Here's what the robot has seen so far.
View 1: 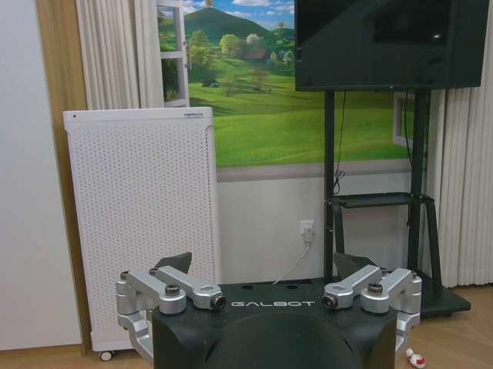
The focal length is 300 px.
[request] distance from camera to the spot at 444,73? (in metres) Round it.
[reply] about 1.5 m
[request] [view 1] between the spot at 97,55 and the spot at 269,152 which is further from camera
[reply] the spot at 269,152
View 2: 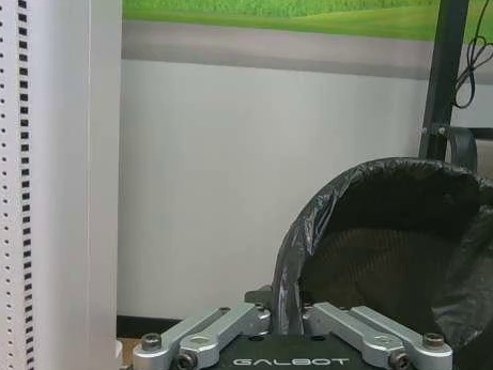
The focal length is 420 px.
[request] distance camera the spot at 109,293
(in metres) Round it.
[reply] about 0.8 m
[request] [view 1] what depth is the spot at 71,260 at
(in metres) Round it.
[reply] about 1.3 m
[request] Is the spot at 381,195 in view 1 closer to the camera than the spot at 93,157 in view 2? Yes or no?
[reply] no
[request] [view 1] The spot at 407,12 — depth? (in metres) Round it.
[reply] about 1.4 m
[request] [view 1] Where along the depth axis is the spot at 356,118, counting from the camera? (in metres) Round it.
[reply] about 1.8 m
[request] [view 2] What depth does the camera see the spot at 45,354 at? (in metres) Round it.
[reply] about 0.5 m
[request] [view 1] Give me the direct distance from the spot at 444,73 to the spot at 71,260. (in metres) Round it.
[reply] about 2.0 m
